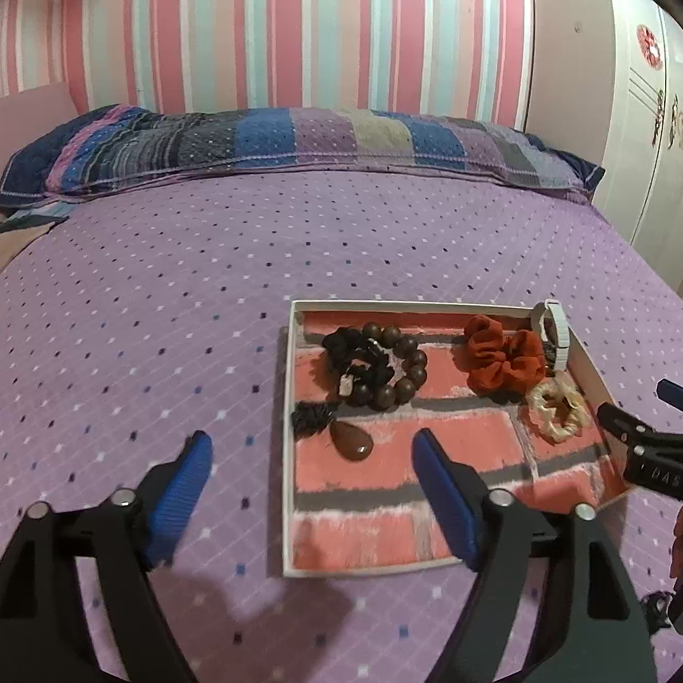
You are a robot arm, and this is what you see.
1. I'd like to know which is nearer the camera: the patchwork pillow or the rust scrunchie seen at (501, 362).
the rust scrunchie
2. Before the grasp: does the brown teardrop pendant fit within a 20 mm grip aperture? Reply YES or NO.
NO
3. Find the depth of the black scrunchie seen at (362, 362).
276 mm
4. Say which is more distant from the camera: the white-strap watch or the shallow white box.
the white-strap watch
